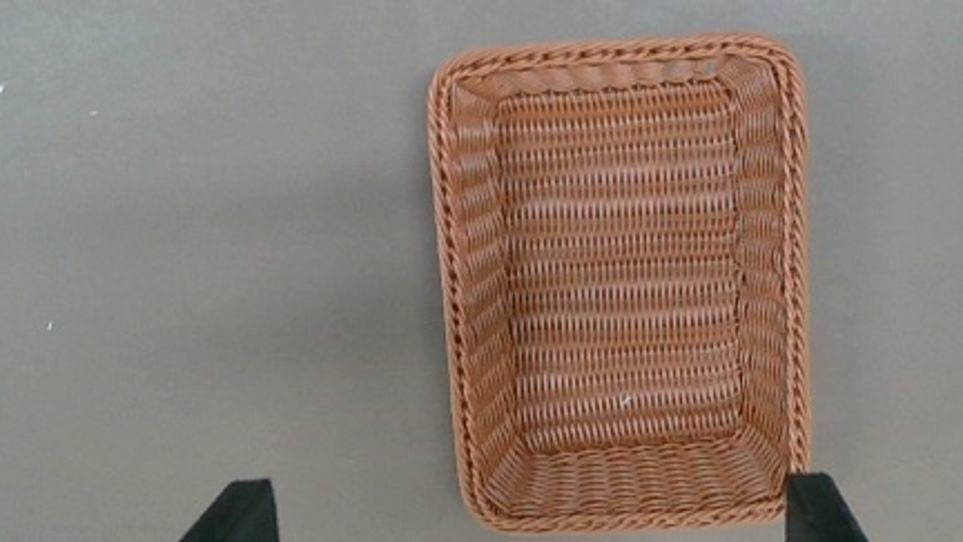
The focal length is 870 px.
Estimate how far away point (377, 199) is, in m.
0.63
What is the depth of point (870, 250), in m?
0.62
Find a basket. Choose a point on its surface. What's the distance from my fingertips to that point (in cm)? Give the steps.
Where the fingertips would meet: at (532, 491), depth ≈ 16.4 cm
Basket: at (620, 184), depth ≈ 62.4 cm
Forward = object depth - fingertip depth = 62.4 - 16.4 = 46.0 cm
Right of the fingertips ≈ 3.3 cm
Down from the fingertips ≈ -5.5 cm
Total distance = √(forward² + right² + down²) = √(46.0² + 3.3² + (-5.5)²) = 46.4 cm
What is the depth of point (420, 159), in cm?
62.8
